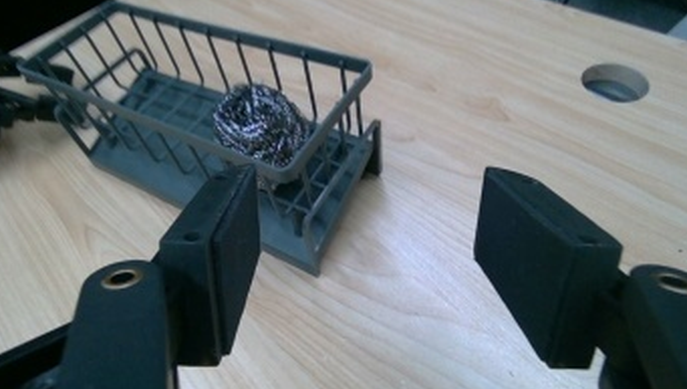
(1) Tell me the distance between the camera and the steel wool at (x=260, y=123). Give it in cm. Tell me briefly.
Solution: Approximately 23.5 centimeters.
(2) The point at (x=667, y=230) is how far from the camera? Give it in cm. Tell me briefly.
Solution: Depth: 28.0 centimeters.
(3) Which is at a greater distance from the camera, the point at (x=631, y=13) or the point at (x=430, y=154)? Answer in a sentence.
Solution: The point at (x=631, y=13) is deeper.
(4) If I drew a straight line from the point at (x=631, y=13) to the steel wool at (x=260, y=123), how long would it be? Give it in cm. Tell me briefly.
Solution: Close to 165.3 centimeters.
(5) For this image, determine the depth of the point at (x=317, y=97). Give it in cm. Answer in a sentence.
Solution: It's about 39.0 centimeters away.
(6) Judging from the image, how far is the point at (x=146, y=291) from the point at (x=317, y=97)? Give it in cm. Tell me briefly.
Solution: Roughly 34.2 centimeters.
